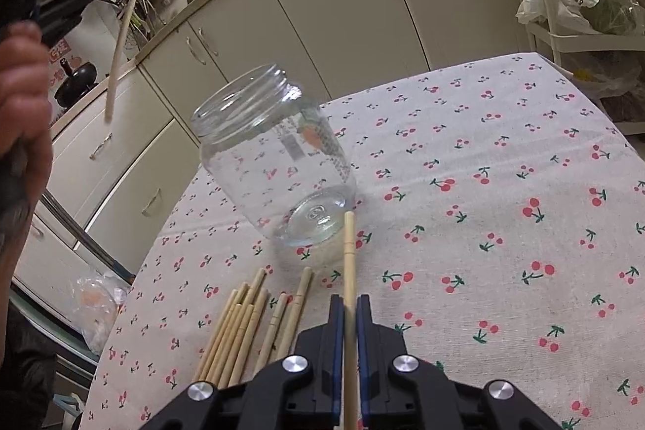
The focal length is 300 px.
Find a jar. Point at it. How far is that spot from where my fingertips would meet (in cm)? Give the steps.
Where the fingertips would meet: pixel (353, 315), depth ~ 12.9 cm
Jar: pixel (270, 148), depth ~ 16.2 cm
Forward = object depth - fingertip depth = 16.2 - 12.9 = 3.3 cm
Right of the fingertips ~ -4.6 cm
Down from the fingertips ~ -8.3 cm
Distance = sqrt(forward**2 + right**2 + down**2) = sqrt(3.3**2 + (-4.6)**2 + (-8.3)**2) = 10.0 cm
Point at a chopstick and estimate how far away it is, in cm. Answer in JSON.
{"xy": [349, 249], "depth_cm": 15.6}
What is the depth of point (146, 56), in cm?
94.8
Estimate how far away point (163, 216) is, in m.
1.15
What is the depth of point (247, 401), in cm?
5.9
